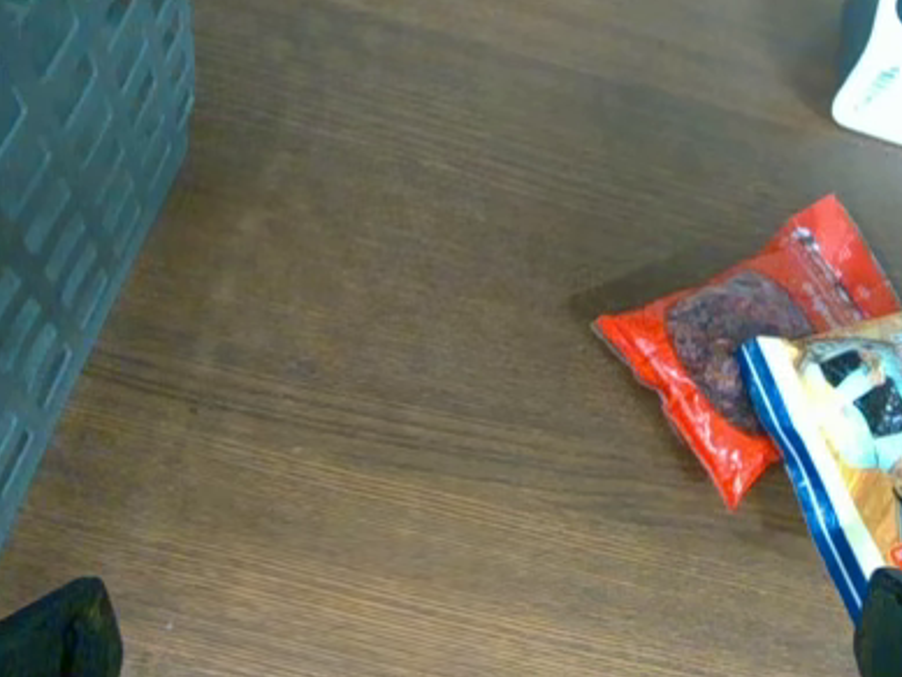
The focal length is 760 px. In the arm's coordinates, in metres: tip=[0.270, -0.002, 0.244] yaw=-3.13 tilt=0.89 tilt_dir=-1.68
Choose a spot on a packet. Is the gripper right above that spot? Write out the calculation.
Packet: pixel (808, 288)
Where the gripper would land: (402, 669)
Gap right in the image ≈ 0.203 m
Gap up in the image ≈ 0.190 m
Image right, in the arm's axes = (cos(yaw), sin(yaw)) = (cos(-3.13), sin(-3.13)) = (-1.000, -0.012)
Image up, in the arm's axes = (-sin(yaw), cos(yaw)) = (0.012, -1.000)
Move = gap right × image right + gap up × image up = 0.203 × (-1.000, -0.012) + 0.190 × (0.012, -1.000) = (-0.201, -0.192) m
New position = tip + move = (0.270, -0.002) + (-0.201, -0.192) = (0.069, -0.194) m
Length of the move = √((-0.201)² + (-0.192)²) = 0.278 m
Lined up (within 0.02 m)? 0.278 ≥ 0.02, so no
